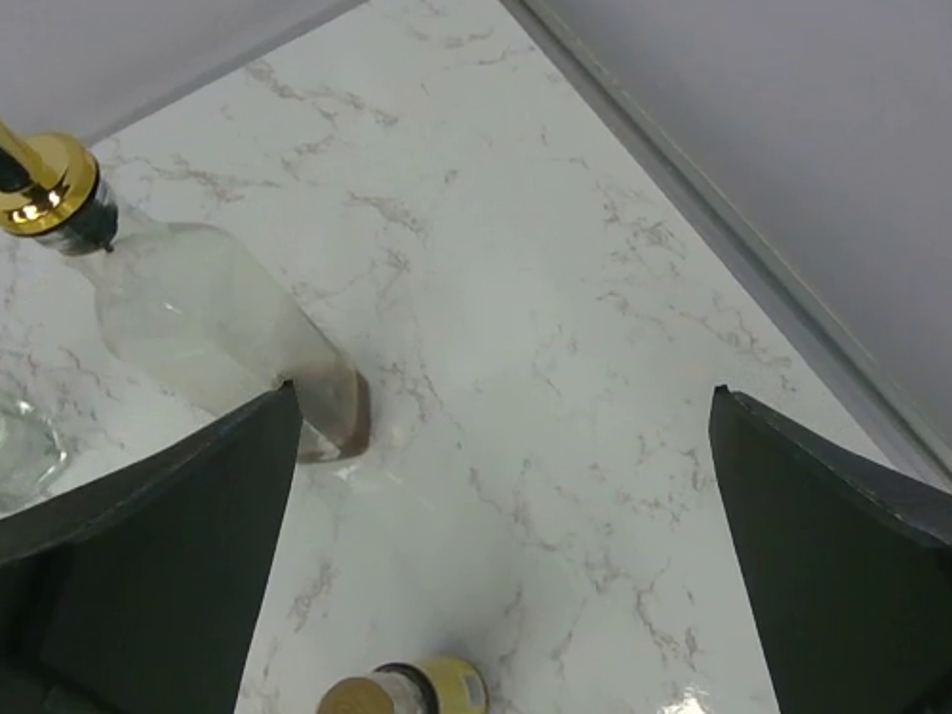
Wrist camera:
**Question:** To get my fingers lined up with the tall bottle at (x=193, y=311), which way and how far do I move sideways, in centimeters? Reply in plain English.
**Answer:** Relative to the jaws, the side-to-side position of the tall bottle at (x=193, y=311) is 11.8 cm to the left.

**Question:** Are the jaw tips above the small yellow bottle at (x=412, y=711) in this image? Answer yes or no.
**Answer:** Yes.

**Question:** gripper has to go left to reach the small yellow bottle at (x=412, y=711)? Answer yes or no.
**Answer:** Yes.

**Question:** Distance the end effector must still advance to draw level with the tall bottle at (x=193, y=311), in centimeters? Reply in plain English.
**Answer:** Along the gripper's pointing direction, the tall bottle at (x=193, y=311) lies ahead of the fingertips by 10.1 cm.

